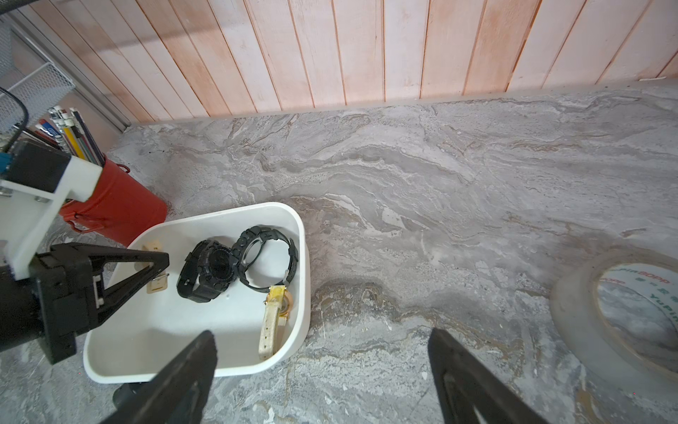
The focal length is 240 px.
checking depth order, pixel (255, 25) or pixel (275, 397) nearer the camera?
pixel (275, 397)
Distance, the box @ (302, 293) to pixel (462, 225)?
about 210 mm
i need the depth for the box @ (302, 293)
about 225 mm
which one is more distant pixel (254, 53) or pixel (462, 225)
pixel (254, 53)
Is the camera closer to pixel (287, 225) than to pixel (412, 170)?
yes
